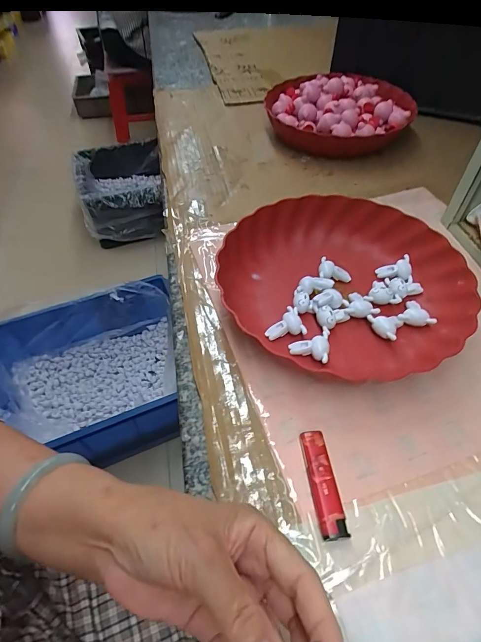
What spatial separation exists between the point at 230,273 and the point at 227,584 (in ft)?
0.901

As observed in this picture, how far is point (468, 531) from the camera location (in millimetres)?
255

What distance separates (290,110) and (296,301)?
0.434 metres

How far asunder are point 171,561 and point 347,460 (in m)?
0.164

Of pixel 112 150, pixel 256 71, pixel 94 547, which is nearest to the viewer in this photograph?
pixel 94 547

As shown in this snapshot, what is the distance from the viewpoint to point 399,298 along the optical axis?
0.385 meters

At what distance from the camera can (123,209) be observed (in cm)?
154.0

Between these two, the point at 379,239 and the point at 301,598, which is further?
the point at 379,239

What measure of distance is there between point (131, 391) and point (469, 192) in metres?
1.002

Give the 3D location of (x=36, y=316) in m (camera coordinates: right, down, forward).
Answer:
(-0.613, -0.013, 1.084)

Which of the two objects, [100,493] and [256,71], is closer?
[100,493]

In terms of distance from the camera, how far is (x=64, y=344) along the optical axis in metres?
1.172

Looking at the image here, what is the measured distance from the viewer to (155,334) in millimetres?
1259

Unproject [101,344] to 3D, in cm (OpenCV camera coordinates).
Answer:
(-46.5, 8.0, 120.9)

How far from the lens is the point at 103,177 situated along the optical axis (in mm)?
1980

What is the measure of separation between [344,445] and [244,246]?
235 millimetres

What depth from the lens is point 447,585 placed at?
234mm

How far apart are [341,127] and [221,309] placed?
1.300 feet

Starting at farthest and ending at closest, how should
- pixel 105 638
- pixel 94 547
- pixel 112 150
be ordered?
pixel 112 150
pixel 105 638
pixel 94 547

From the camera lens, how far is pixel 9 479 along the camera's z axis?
0.764ft

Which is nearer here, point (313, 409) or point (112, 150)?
point (313, 409)

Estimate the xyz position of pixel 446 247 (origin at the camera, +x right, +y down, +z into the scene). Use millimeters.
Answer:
(220, -79, 387)

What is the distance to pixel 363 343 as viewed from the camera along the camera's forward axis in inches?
14.05
